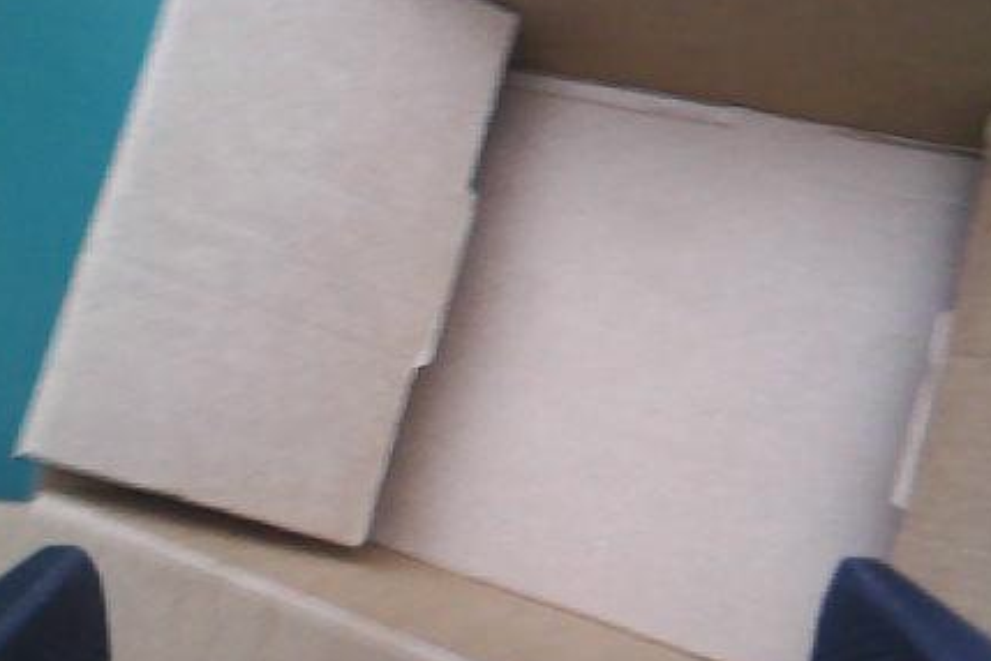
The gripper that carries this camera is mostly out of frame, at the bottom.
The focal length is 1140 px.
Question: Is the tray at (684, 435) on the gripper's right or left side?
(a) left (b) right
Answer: b

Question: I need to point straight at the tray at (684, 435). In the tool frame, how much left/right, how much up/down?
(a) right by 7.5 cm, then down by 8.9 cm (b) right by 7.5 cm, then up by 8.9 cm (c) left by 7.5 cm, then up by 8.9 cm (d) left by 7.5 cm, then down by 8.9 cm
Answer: a

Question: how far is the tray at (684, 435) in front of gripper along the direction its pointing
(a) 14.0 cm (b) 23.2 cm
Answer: b

